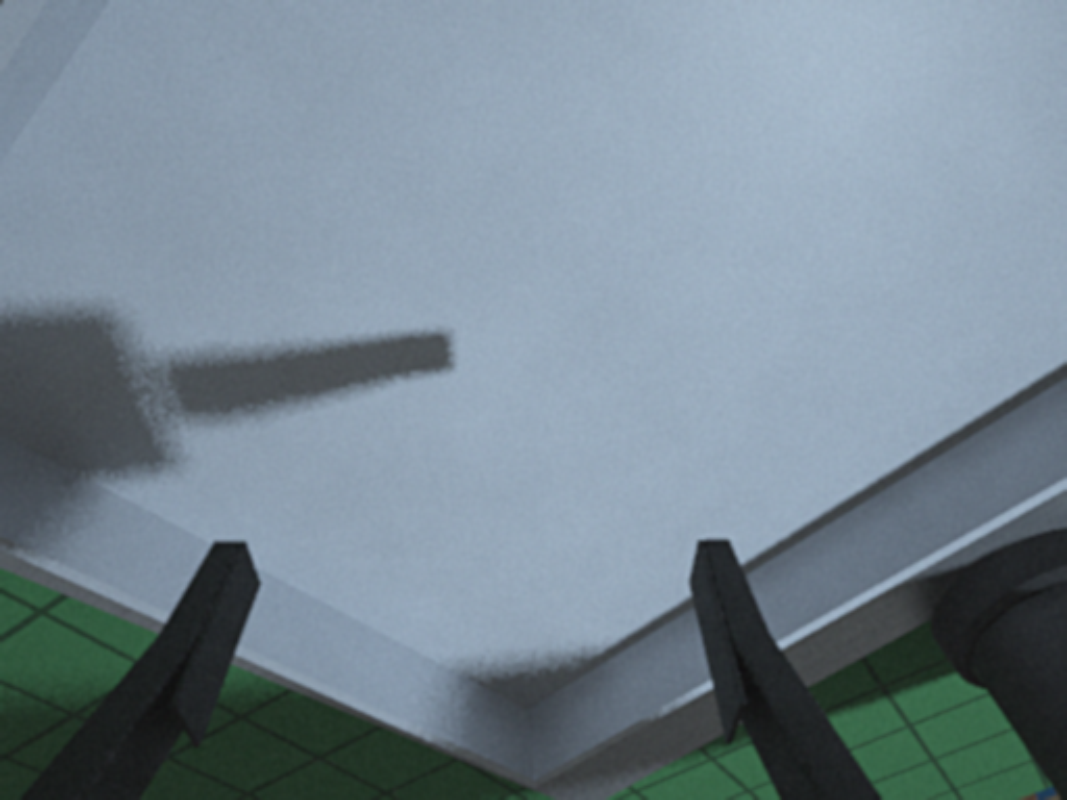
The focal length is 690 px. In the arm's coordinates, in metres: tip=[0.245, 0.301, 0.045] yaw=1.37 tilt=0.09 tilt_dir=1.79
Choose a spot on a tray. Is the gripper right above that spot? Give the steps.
Tray: at (526, 326)
Spot straight below the gripper: (467, 342)
Gap right in the image ~ 0.017 m
Gap up in the image ~ 0.005 m
Image right, in the arm's axes = (cos(yaw), sin(yaw)) = (cos(1.37), sin(1.37)) = (0.199, 0.980)
Image up, in the arm's axes = (-sin(yaw), cos(yaw)) = (-0.980, 0.199)
Move = gap right * image right + gap up * image up = 0.017 * (0.199, 0.980) + 0.005 * (-0.980, 0.199) = (-0.002, 0.018) m
Goal = tip + move = (0.245, 0.301) + (-0.002, 0.018) = (0.243, 0.319) m
Distance to move = sqrt((-0.002)**2 + 0.018**2) = 0.018 m
Lined up (within 0.02 m)? 0.018 < 0.02, so yes
